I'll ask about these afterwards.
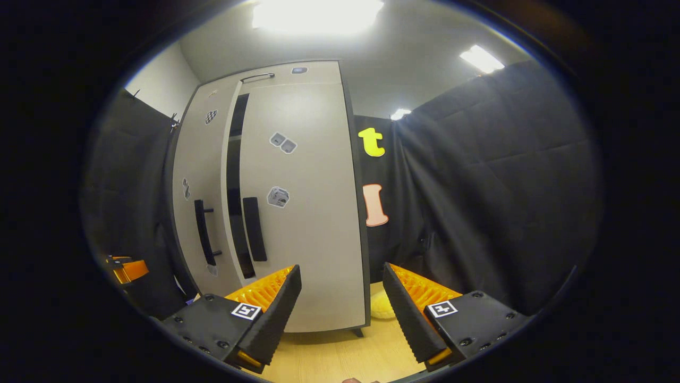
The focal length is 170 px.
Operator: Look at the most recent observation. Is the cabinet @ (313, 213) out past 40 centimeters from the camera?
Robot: No
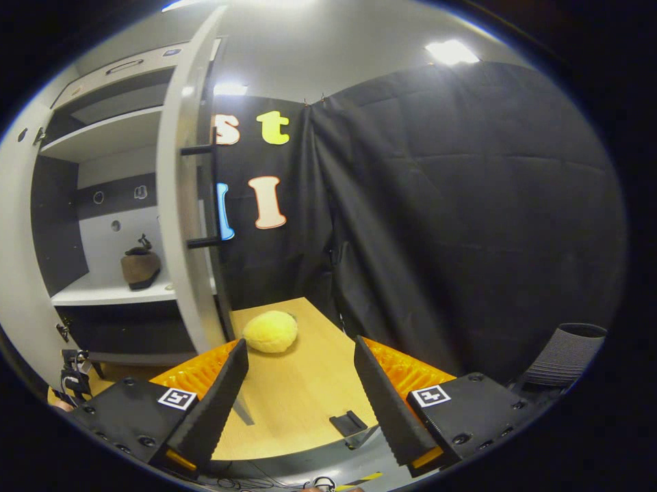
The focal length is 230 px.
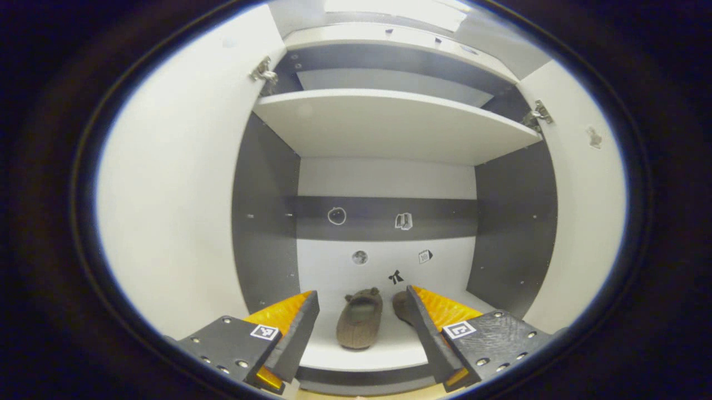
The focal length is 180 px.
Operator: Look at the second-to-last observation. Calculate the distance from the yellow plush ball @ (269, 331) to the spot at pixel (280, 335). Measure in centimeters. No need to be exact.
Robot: 4 centimeters
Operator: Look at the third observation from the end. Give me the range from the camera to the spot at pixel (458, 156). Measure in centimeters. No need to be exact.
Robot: 74 centimeters
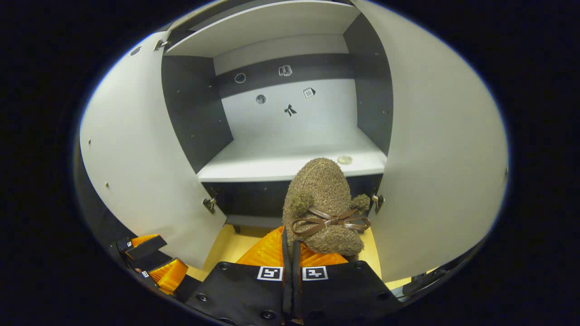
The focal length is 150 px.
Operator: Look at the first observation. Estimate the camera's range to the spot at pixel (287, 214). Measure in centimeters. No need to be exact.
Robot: 30 centimeters
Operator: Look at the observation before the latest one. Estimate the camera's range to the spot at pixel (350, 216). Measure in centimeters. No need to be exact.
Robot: 42 centimeters
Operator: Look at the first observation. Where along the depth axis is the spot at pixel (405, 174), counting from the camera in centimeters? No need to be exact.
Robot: 118 centimeters
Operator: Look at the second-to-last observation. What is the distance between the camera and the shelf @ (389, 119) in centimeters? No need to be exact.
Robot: 25 centimeters
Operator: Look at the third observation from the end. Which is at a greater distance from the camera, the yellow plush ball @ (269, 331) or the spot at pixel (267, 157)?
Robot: The spot at pixel (267, 157)
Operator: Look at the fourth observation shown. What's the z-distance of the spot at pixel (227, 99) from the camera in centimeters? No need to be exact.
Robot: 46 centimeters
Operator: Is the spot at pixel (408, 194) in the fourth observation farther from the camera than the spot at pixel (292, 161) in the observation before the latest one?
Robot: No
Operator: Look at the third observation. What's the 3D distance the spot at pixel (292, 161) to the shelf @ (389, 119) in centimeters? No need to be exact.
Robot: 23 centimeters
